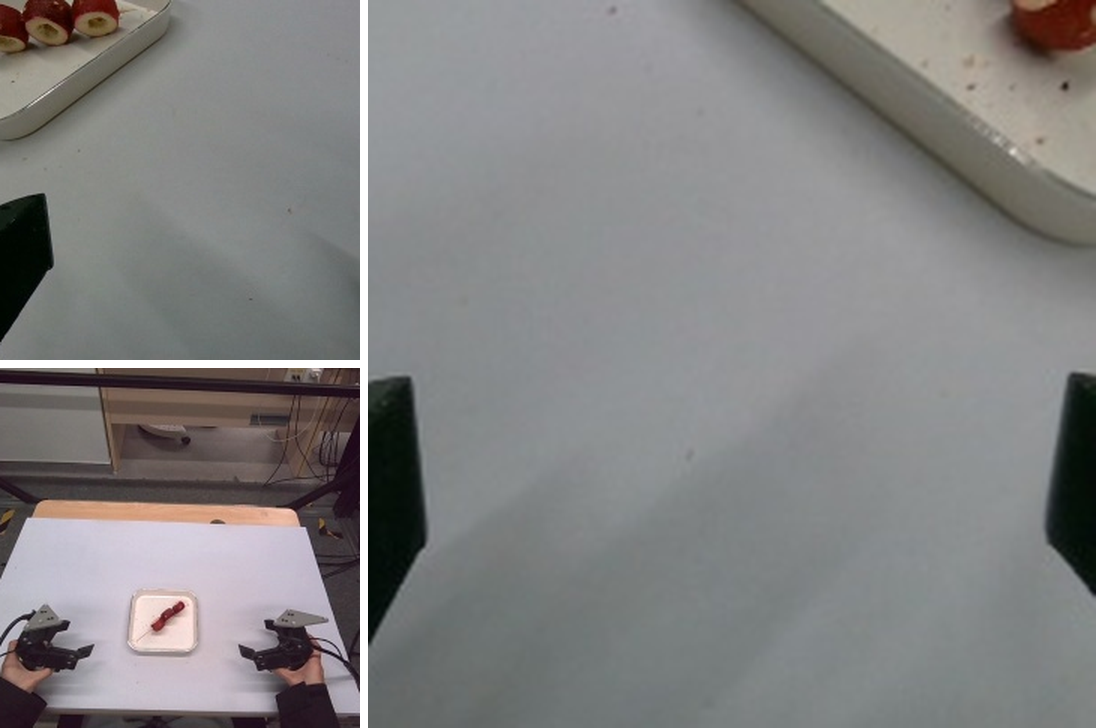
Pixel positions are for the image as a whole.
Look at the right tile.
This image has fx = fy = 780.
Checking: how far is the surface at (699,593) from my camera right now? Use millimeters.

123 millimeters

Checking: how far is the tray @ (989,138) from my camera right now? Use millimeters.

162 millimeters

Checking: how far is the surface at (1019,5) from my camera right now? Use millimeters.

199 millimeters

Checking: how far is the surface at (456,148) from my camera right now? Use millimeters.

160 millimeters

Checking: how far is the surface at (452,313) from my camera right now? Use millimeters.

140 millimeters

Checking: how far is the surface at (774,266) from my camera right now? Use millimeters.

159 millimeters

